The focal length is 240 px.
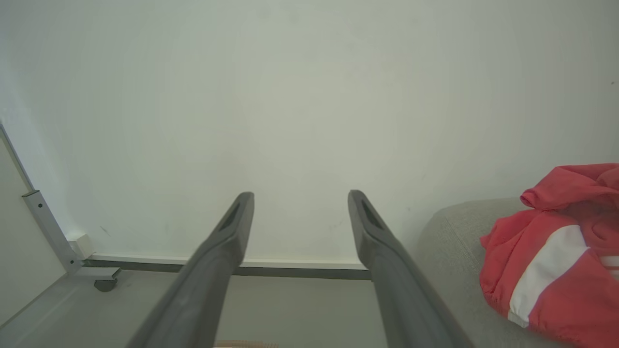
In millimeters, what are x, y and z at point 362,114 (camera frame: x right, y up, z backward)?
(125, 133, -536)

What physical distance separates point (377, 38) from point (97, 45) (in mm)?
660

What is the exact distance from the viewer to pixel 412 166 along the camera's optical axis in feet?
1.85

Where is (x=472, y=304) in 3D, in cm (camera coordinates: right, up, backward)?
(22.0, -17.6, -30.6)

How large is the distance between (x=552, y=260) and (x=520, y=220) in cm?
6.9

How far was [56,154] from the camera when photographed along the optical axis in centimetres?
67.5

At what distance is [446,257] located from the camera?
39.4 cm

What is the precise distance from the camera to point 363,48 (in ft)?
1.60

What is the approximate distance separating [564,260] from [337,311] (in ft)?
1.77

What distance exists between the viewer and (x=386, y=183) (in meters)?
0.59

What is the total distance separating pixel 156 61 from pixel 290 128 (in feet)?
1.16

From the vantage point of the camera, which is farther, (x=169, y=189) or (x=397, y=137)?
(x=169, y=189)

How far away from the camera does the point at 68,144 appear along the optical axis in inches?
25.93

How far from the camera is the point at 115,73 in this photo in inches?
22.52

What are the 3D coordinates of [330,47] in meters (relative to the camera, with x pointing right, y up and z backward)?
(0.047, 0.265, -0.495)

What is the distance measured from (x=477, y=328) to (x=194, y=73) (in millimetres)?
694

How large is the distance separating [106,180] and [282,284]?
62.1 centimetres

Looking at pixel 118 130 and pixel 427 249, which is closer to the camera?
pixel 427 249

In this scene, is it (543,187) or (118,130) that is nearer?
(543,187)

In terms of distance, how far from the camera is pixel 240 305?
2.275ft

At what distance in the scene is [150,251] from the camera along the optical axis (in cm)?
76.6

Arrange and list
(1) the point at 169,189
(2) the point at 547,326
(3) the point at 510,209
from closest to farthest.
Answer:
(2) the point at 547,326, (3) the point at 510,209, (1) the point at 169,189

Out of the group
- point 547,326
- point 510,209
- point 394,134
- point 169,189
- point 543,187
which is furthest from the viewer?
point 169,189
